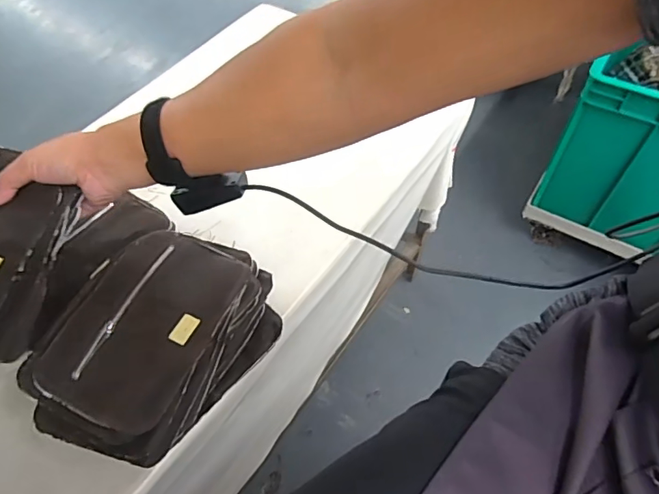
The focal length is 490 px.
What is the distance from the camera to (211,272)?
49.5 centimetres

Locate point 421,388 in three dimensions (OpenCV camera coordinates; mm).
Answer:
(193, 298, 1053)

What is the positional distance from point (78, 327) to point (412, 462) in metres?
0.312

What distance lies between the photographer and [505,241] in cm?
134.7

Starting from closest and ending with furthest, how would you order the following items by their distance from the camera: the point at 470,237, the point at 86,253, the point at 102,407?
the point at 102,407
the point at 86,253
the point at 470,237

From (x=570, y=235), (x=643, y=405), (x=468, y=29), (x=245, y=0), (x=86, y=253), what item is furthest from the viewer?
(x=245, y=0)

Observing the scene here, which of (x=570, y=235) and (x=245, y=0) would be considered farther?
(x=245, y=0)

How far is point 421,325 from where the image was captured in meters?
1.172

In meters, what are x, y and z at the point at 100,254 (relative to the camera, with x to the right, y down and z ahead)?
(-0.257, 0.008, 0.539)

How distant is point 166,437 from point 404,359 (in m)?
0.773

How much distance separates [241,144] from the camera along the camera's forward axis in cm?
37.5

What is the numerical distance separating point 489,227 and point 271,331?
3.273 feet

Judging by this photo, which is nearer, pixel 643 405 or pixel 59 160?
pixel 643 405

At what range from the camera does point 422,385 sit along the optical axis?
1062mm

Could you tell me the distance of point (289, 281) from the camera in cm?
58.2

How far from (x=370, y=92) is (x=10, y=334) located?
37.6 centimetres

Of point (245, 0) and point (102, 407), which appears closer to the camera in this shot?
point (102, 407)

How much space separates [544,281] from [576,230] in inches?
5.82

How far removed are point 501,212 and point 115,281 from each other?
44.28 inches

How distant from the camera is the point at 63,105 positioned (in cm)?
183.1

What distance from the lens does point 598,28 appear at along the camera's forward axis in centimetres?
22.5

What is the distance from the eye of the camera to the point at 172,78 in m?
0.810

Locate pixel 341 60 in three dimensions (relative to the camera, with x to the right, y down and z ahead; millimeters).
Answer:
(8, -119, 315)
